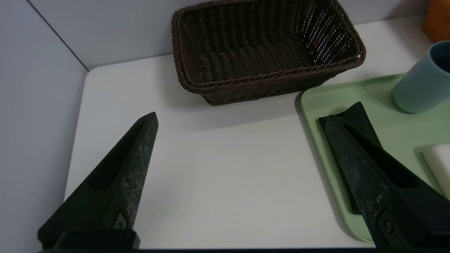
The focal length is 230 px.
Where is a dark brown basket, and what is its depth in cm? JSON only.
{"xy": [260, 48], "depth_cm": 48.9}
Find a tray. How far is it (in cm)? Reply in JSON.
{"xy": [410, 132], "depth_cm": 38.3}
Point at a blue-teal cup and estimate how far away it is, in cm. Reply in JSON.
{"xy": [420, 91], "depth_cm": 35.4}
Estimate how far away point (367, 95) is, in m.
0.425
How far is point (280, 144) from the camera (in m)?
0.390
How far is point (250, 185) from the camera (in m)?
0.360
